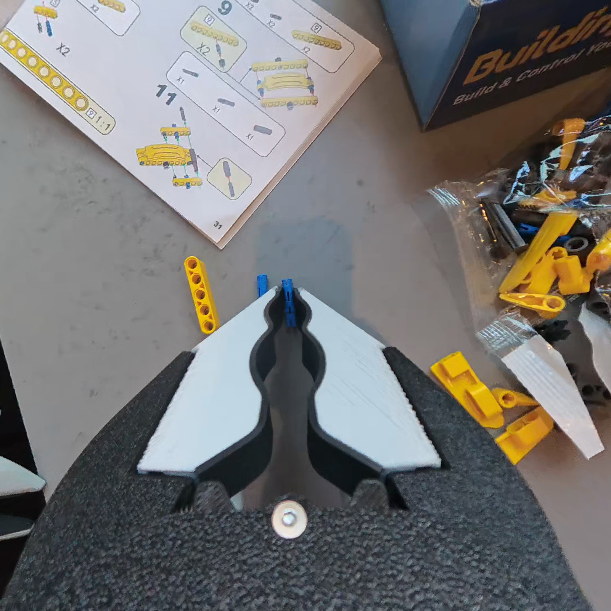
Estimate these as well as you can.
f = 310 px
Find the distance between point [127, 129] and the camera. Give it in metres. Leave out the unit. 0.165
Depth difference? point [241, 293] vs. point [348, 390]. Give it in metres. Leave out the unit. 0.075
Distance of point [314, 96] from camera < 0.075 metres? Write 1 for yes and 0 for no. 0
how far point [127, 129] from point [314, 96]
Give it in metres. Leave out the unit. 0.100
Looking at this photo, what's the depth of point [185, 436] (metres)? Leave out the unit. 0.066
Depth to point [25, 180], please. Give it in metres. Leave out the unit. 0.170
